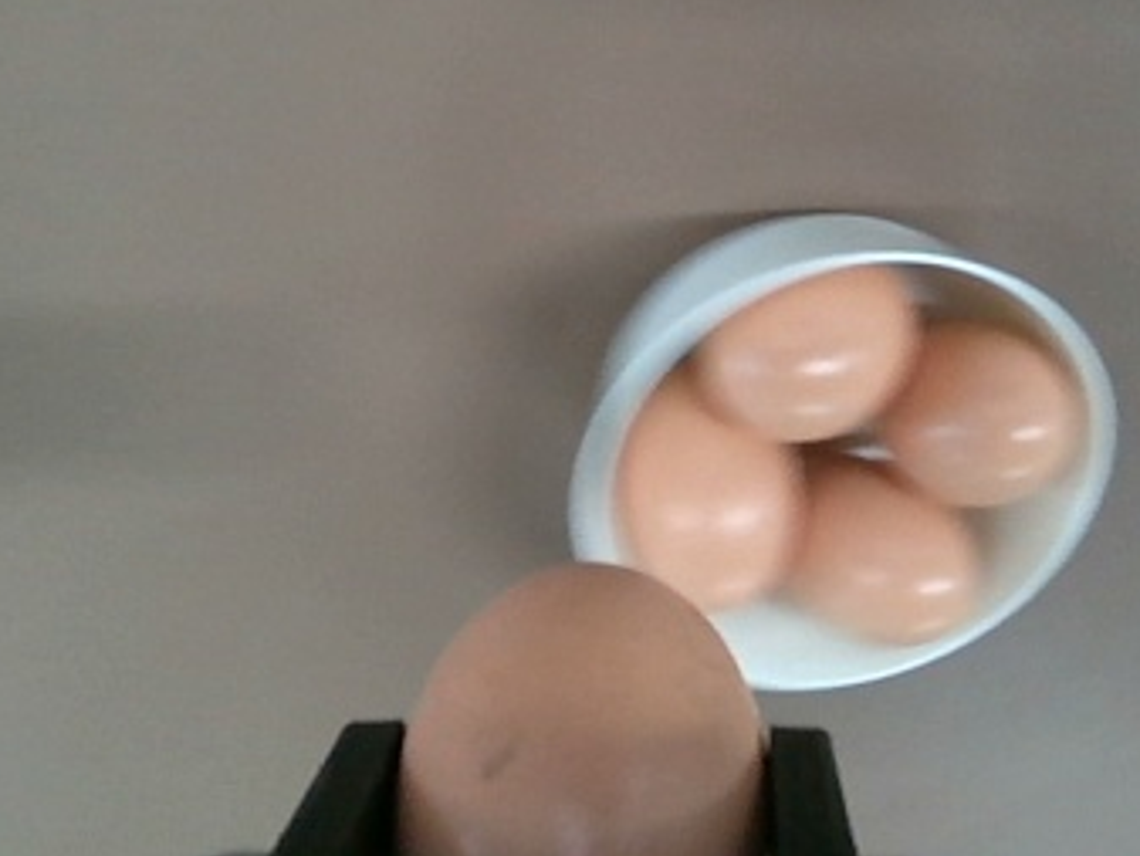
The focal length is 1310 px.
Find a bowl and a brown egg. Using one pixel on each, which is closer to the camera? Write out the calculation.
Bowl: at (786, 647), depth ~ 31.5 cm
Brown egg: at (583, 732), depth ~ 13.6 cm
Compare the depths: 13.6 < 31.5
Closer: brown egg
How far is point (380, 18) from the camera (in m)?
0.265
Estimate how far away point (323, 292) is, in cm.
29.3
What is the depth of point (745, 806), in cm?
14.1
